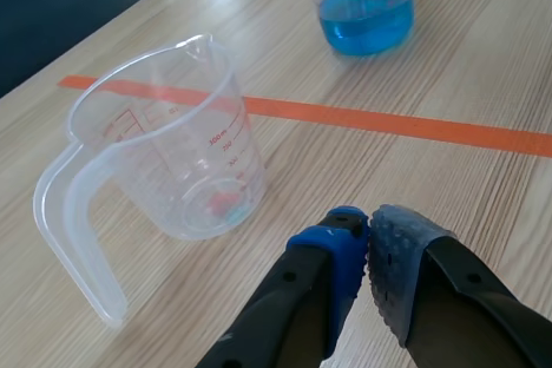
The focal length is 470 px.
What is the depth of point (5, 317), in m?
0.281
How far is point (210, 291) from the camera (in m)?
0.255
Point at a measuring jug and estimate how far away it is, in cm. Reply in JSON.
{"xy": [179, 165], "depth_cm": 22.9}
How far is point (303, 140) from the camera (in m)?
0.326
